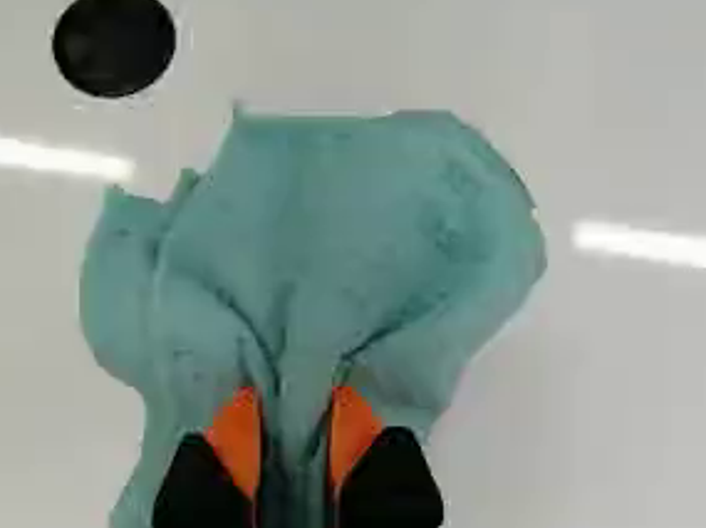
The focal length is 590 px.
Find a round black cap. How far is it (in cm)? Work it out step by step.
Location: (115, 40)
Endpoints: (53, 42), (177, 42)
Apparent size = 177 - 53 = 124 px
Physical size: about 8.9 cm
Distance from the camera = focal length * physical size / apparent size = 590 * 8.9 / 124 = 42.3 cm
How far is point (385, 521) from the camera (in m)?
0.129
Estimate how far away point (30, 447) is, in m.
0.372
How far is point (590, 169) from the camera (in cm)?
40.3
